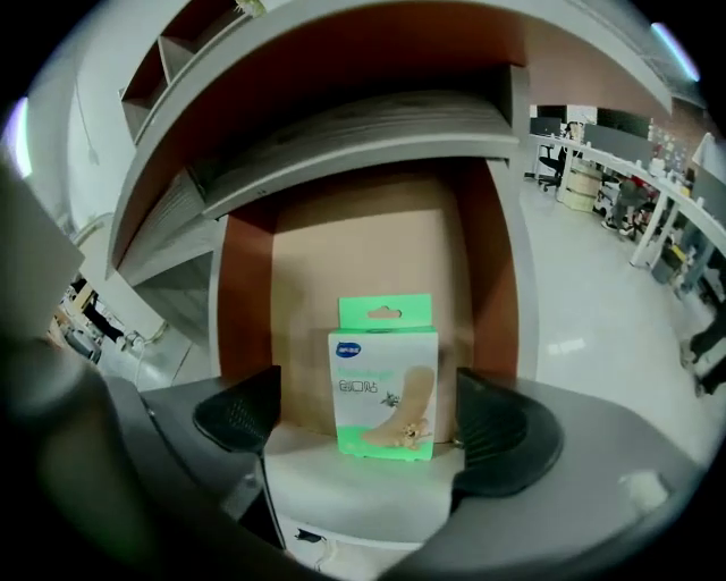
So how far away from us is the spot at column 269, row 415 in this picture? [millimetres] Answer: Somewhere near 57 millimetres.
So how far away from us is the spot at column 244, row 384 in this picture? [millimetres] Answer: Somewhere near 49 millimetres.
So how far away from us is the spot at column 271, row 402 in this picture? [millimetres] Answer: Somewhere near 61 millimetres.
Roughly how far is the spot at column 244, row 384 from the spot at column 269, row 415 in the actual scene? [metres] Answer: Around 0.022 metres, point to point.
